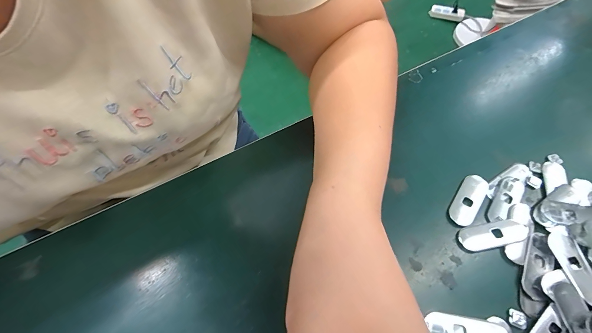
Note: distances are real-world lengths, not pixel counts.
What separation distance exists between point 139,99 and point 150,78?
0.063 ft

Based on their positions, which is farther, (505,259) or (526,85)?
(526,85)

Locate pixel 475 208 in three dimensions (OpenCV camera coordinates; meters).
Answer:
(0.147, 0.034, 0.230)

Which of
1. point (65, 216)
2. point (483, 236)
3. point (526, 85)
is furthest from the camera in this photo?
point (526, 85)

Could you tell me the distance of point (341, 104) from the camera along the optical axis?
0.195m

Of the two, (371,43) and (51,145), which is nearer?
(51,145)

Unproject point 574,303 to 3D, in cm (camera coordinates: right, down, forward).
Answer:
(18.5, 9.1, 18.6)

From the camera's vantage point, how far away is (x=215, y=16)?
0.206m

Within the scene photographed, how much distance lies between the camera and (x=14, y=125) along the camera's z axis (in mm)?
176

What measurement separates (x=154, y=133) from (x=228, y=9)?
109 mm

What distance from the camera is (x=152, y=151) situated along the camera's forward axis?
0.797ft

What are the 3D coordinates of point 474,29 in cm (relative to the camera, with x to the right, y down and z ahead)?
(84.9, -65.1, 133.4)

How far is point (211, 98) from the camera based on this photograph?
24.1 cm

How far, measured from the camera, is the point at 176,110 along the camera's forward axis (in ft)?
0.710

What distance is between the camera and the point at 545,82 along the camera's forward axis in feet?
1.010

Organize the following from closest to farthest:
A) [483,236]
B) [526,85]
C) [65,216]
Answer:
1. [483,236]
2. [65,216]
3. [526,85]

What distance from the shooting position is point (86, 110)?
0.191m

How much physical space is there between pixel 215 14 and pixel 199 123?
8.7 cm

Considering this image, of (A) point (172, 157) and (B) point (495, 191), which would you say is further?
(A) point (172, 157)

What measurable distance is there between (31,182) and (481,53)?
44.9cm

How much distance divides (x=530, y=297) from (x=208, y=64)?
0.293m

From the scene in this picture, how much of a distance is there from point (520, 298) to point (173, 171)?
0.326 metres

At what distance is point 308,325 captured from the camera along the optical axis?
10.0cm
